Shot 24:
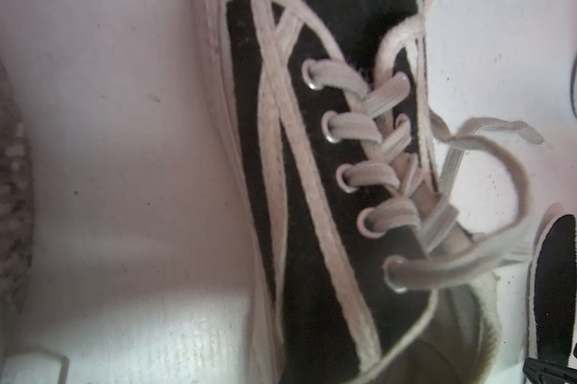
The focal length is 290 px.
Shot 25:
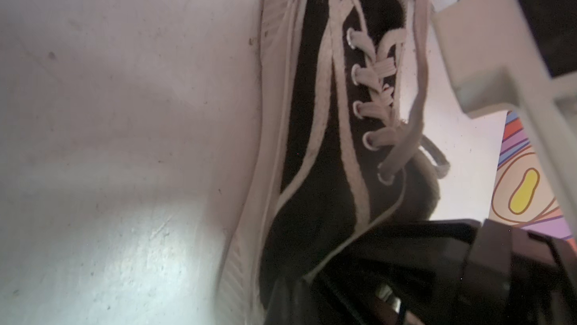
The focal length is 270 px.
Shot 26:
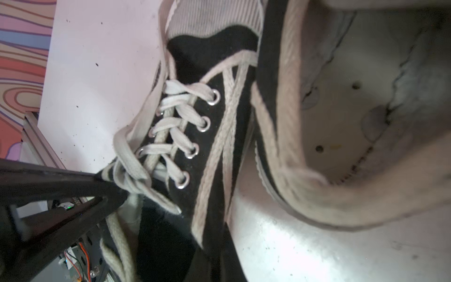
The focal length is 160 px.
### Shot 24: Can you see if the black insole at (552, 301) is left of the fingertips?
No.

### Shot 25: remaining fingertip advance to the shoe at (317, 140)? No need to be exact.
The approach depth from the fingertips to the shoe at (317, 140) is about 4 cm.

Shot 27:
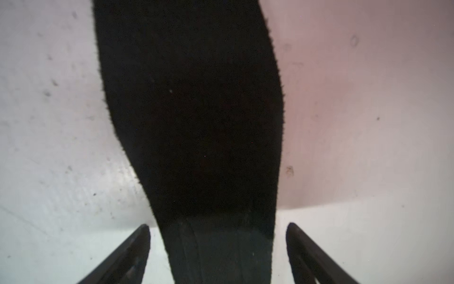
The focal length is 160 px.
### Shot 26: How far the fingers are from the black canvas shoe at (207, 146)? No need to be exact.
Distance from the fingertips to the black canvas shoe at (207, 146): 5 cm.

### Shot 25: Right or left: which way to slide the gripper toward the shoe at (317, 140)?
To line up with the shoe at (317, 140), the gripper must shift right.

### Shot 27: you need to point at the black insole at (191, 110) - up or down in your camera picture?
From the wrist cam's viewpoint, getting the tool on the black insole at (191, 110) means going up.

